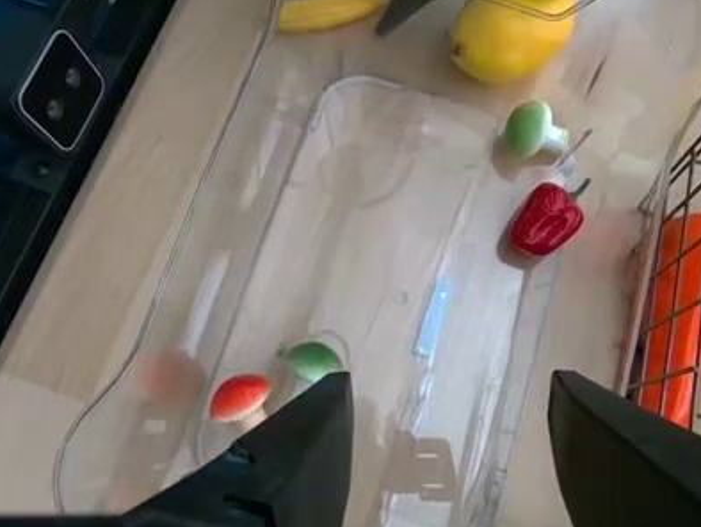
relative position of the small red pepper at column 548, row 221 wrt fingertips in gripper coords 65 millimetres to the right / 1 millimetre up / 179 millimetres forward
